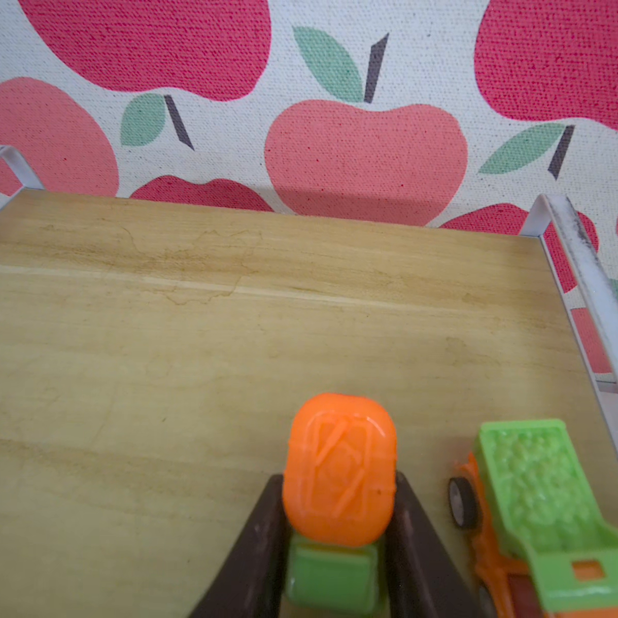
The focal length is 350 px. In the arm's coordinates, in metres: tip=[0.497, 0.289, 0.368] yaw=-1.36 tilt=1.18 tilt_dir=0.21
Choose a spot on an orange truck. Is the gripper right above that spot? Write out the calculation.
Orange truck: pixel (341, 465)
Spot straight below the gripper: (331, 491)
Gap right in the image ≈ 0.002 m
Gap up in the image ≈ 0.000 m
Image right, in the arm's axes = (cos(yaw), sin(yaw)) = (cos(-1.36), sin(-1.36)) = (0.209, -0.978)
Image up, in the arm's axes = (-sin(yaw), cos(yaw)) = (0.978, 0.209)
Move = gap right · image right + gap up · image up = 0.002 · (0.209, -0.978) + 0.000 · (0.978, 0.209) = (0.000, -0.002) m
Goal = tip + move = (0.497, 0.289) + (0.000, -0.002) = (0.497, 0.287) m
Distance to move = √(0.000² + (-0.002)²) = 0.002 m
Lined up (within 0.02 m)? 0.002 < 0.02, so yes
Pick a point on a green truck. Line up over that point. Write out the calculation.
Green truck: pixel (536, 477)
Spot straight below the gripper: (331, 491)
Gap right in the image ≈ 0.051 m
Gap up in the image ≈ 0.000 m
Image right, in the arm's axes = (cos(yaw), sin(yaw)) = (cos(-1.36), sin(-1.36)) = (0.209, -0.978)
Image up, in the arm's axes = (-sin(yaw), cos(yaw)) = (0.978, 0.209)
Move = gap right · image right + gap up · image up = 0.051 · (0.209, -0.978) + 0.000 · (0.978, 0.209) = (0.011, -0.050) m
Goal = tip + move = (0.497, 0.289) + (0.011, -0.050) = (0.508, 0.239) m
Distance to move = √(0.011² + (-0.050)²) = 0.051 m
Lined up before moving (within 0.02 m)? 0.051 ≥ 0.02, so no
